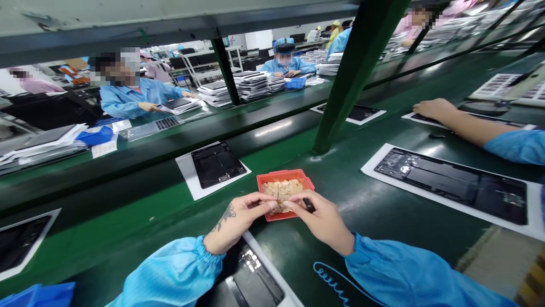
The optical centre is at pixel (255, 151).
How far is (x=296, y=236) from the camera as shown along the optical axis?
0.983 feet

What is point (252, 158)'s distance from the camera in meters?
0.510

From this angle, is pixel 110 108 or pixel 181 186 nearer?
pixel 181 186

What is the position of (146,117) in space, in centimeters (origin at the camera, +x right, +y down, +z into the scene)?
(-94.3, -39.5, 116.5)

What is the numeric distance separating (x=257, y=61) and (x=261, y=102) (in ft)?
9.040

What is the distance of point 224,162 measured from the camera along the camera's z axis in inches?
20.17

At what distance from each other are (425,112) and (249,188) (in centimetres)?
80.3

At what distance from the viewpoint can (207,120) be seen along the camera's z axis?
829 millimetres

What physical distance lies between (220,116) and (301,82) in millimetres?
700

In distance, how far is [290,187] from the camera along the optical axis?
0.377m

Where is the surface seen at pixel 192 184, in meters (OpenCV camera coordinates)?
(-0.208, 0.142, 0.446)

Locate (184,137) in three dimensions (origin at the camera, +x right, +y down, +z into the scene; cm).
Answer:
(-39.1, -10.6, 73.6)

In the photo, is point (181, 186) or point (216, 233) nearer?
point (216, 233)

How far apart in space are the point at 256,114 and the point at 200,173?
0.714 metres

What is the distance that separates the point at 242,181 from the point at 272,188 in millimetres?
102

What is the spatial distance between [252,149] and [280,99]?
74.1 cm

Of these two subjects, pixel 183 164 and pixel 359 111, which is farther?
pixel 359 111

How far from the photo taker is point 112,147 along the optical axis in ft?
2.385

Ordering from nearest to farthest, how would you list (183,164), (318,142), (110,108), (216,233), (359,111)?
(216,233)
(318,142)
(183,164)
(359,111)
(110,108)

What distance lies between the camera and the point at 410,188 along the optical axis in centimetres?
33.7

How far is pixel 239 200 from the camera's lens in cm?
24.3

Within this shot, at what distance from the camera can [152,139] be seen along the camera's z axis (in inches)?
29.43

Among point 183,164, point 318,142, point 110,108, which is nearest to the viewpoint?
point 318,142
